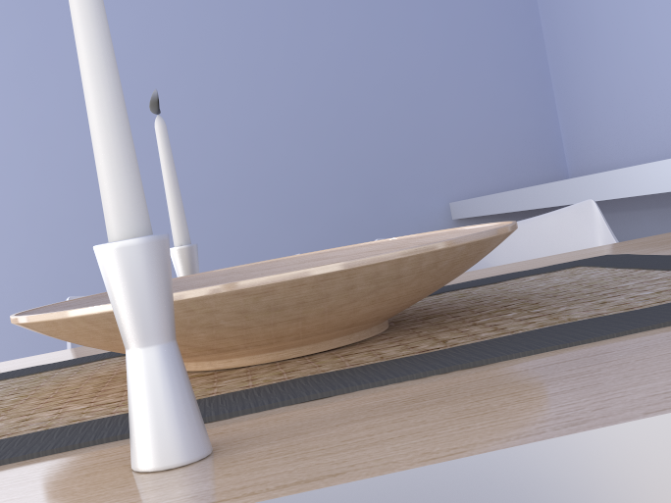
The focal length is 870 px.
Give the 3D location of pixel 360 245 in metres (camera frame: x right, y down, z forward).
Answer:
(0.03, -0.01, 1.09)

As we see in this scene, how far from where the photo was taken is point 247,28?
3065mm

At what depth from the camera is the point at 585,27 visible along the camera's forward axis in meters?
2.88

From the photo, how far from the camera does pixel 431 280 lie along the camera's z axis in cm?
73

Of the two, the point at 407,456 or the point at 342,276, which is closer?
the point at 407,456

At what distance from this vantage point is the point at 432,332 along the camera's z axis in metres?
0.78

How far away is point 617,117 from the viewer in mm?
2781

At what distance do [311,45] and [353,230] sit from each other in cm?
68

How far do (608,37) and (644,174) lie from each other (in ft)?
3.74

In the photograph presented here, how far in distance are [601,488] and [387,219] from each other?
9.03 feet

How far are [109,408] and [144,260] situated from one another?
264mm

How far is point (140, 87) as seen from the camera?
301cm

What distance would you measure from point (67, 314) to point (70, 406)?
0.34ft

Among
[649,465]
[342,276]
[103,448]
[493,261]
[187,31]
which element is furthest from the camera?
[187,31]

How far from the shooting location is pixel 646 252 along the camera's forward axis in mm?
1186

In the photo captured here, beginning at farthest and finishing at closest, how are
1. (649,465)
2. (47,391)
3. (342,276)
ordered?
(47,391), (342,276), (649,465)

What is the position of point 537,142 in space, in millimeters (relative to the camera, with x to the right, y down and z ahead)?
(737, -399, 3210)

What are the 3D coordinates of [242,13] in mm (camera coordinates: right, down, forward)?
(-328, -843, 3062)

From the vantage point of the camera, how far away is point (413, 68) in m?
3.15

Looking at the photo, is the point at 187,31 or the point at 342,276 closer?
the point at 342,276

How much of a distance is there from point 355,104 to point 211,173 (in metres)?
0.57

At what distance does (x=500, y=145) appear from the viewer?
10.5ft

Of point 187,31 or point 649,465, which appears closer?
point 649,465
